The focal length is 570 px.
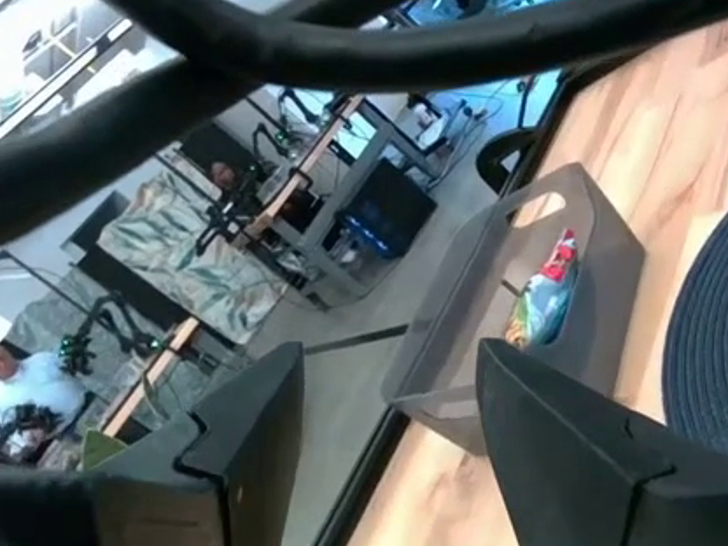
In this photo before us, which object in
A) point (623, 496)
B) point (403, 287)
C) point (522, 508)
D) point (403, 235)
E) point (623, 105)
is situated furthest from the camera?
point (403, 235)

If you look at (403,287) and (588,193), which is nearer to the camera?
(588,193)

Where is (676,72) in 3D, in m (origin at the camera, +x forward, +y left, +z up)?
(0.567, -0.308, 0.198)

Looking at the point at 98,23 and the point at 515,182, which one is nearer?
the point at 515,182

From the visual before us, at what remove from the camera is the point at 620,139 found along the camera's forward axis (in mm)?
567

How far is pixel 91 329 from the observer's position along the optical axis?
355.7 centimetres

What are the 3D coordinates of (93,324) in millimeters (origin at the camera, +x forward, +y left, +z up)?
(3573, 1742, -332)

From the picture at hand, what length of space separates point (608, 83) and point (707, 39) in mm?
129

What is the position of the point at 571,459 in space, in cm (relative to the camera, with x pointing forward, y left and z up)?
(7.2, -2.6, -2.3)

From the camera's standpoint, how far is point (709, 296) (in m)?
0.34

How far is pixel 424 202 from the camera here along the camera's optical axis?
364.8cm

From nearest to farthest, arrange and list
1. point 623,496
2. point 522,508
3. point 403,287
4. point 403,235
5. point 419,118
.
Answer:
point 623,496 < point 522,508 < point 403,287 < point 403,235 < point 419,118

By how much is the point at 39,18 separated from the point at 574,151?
4.01 meters

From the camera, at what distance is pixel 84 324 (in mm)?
3595

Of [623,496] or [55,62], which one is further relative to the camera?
[55,62]

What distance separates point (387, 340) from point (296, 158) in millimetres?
1381

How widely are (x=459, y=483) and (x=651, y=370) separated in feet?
0.51

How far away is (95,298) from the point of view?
368.9cm

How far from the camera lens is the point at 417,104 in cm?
435.1

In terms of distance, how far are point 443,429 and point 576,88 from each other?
1.781 feet

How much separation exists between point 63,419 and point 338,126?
93.36 inches

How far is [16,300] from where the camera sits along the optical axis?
3.58 m

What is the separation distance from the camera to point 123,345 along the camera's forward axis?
3.59 m
